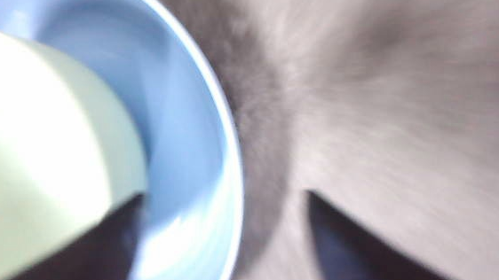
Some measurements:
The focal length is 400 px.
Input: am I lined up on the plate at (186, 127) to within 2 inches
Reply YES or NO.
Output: YES
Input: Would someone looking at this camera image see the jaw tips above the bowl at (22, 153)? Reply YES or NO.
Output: NO.
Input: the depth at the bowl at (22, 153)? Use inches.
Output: The depth at the bowl at (22, 153) is 7.6 inches.
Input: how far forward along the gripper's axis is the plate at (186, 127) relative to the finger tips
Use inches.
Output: The forward offset of the plate at (186, 127) from the gripper's fingertips along the tool axis is 2.5 inches.
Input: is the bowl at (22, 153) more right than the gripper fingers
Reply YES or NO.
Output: NO
